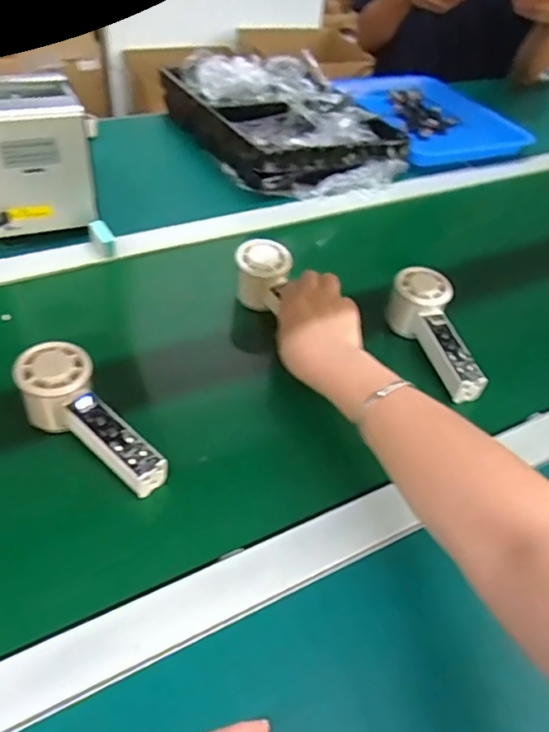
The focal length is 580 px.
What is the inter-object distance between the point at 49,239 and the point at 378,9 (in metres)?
1.016

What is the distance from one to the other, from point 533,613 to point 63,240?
642mm

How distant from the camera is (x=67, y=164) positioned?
0.659 m

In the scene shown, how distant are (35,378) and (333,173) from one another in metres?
0.568

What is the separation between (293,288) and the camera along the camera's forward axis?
1.839 feet

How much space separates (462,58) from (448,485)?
4.159 feet

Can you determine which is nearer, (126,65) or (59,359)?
(59,359)

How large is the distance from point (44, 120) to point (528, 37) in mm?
1050

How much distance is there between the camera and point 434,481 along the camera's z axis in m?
0.379

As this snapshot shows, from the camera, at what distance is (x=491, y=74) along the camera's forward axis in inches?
53.00

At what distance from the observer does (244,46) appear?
2583 millimetres

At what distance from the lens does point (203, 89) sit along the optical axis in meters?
0.964

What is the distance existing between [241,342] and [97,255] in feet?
0.666

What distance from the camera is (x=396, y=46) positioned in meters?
1.390

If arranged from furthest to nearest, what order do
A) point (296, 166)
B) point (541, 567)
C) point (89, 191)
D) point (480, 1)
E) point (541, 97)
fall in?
1. point (541, 97)
2. point (480, 1)
3. point (296, 166)
4. point (89, 191)
5. point (541, 567)

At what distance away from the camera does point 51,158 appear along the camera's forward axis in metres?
0.647

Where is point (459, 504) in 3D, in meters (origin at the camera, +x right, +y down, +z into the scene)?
(0.114, 0.085, 0.356)

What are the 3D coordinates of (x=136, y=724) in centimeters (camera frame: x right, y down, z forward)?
(-12.0, 31.2, 50.5)

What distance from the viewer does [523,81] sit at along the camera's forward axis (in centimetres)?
132.1

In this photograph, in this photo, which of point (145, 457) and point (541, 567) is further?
point (145, 457)

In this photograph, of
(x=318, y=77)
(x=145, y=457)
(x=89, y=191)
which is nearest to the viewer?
(x=145, y=457)

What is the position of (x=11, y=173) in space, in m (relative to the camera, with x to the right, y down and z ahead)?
(-0.291, -0.213, 0.642)
